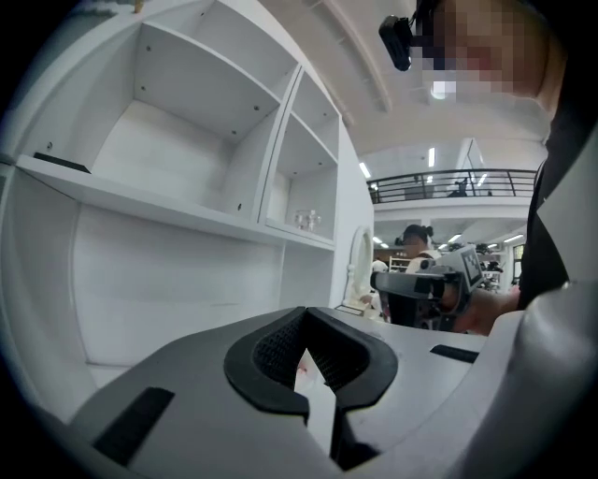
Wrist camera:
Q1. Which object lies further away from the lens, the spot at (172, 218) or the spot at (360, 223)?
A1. spot at (360, 223)

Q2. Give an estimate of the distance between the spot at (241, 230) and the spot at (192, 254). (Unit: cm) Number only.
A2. 23.4

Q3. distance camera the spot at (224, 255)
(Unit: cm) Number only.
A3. 42.3

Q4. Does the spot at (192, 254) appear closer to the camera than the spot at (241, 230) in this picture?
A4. Nope.

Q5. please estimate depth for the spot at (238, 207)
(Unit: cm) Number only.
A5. 27.1

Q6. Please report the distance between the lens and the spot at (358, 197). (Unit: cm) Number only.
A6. 141.0

